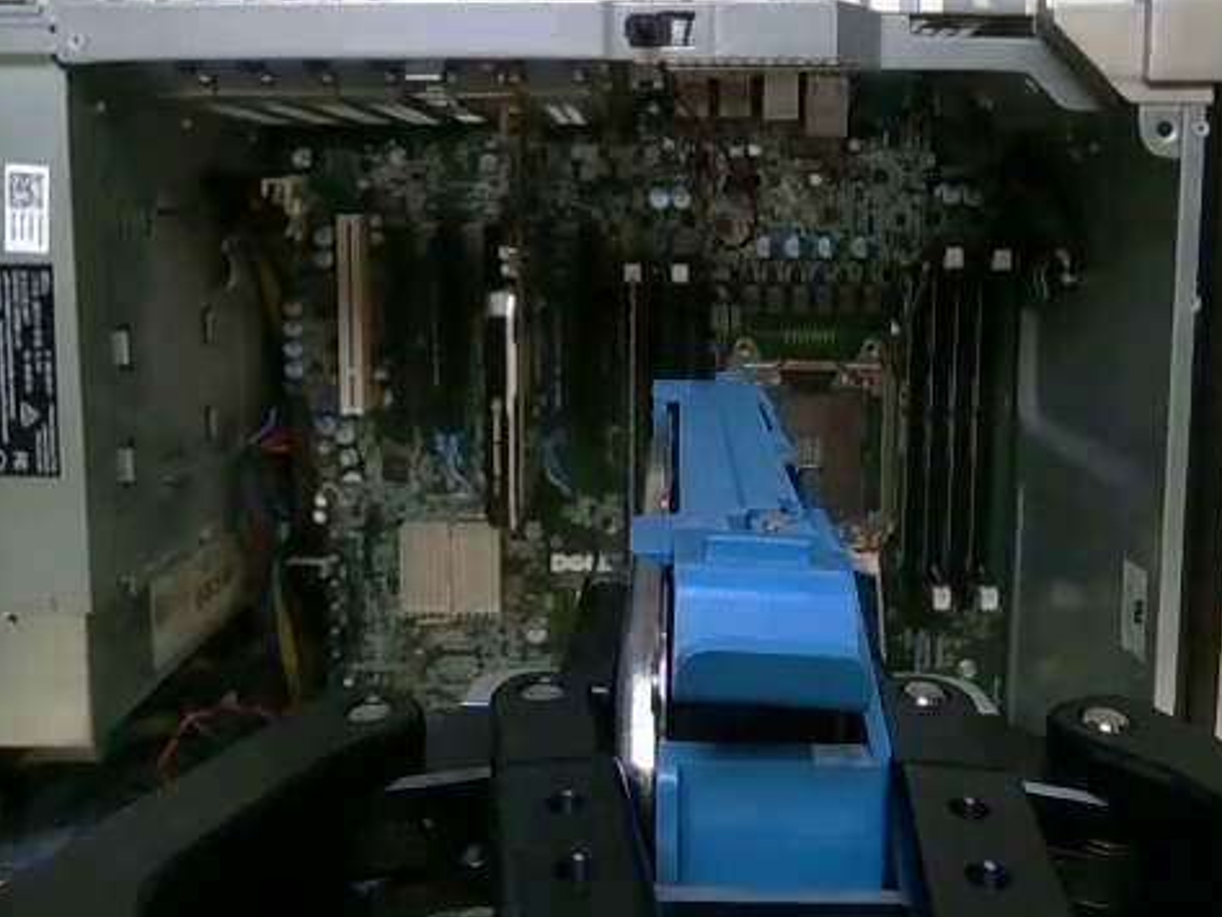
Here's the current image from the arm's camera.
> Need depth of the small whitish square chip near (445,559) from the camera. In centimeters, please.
It's about 45.5 centimeters away.
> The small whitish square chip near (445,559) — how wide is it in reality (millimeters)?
About 44 millimeters across.
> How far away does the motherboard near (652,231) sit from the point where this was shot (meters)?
0.445 meters or so.
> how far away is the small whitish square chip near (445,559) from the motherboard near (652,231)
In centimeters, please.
It's about 17.2 centimeters.
